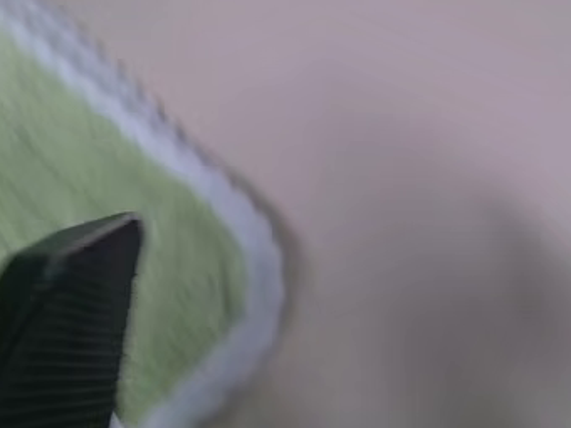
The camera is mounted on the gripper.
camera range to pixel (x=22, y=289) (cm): 7
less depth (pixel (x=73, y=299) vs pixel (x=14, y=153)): pixel (x=73, y=299)
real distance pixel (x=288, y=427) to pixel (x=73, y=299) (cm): 9
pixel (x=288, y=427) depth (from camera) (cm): 15
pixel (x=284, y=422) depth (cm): 15
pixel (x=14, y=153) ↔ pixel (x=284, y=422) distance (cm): 10
